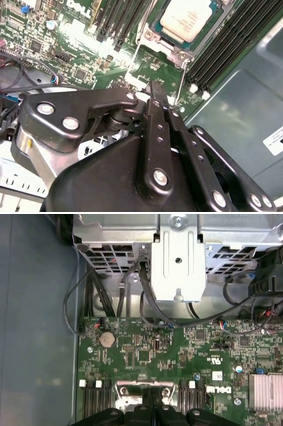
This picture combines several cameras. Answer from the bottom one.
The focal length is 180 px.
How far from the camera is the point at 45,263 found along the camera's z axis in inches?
6.33

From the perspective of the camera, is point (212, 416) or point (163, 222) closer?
point (212, 416)

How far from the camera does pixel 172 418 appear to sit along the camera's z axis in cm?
9.1

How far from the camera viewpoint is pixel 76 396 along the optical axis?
231mm

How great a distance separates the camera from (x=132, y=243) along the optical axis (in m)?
0.160

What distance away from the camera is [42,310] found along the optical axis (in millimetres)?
157

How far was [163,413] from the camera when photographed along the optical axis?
0.098 metres

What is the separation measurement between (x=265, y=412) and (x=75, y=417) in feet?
0.807

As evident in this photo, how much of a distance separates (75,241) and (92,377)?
0.539ft

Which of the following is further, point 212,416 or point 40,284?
point 40,284

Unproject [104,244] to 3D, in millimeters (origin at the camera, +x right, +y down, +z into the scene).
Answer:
(-34, -73, 165)

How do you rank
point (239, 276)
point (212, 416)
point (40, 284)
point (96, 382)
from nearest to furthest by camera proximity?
1. point (212, 416)
2. point (40, 284)
3. point (96, 382)
4. point (239, 276)

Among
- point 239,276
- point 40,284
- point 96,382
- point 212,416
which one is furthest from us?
point 239,276

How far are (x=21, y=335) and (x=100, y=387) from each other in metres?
0.122

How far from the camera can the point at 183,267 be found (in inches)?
6.08

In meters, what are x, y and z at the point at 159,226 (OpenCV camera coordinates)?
(0.017, -0.087, 0.158)

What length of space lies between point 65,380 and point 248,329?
0.785 feet

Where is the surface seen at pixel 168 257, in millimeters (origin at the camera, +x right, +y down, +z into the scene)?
(25, -58, 156)

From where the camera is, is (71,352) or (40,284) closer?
(40,284)

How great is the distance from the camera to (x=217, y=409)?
22.6 centimetres

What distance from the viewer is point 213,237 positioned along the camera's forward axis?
15.8 centimetres

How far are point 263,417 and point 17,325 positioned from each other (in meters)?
0.293

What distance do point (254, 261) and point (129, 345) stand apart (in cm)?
17.7
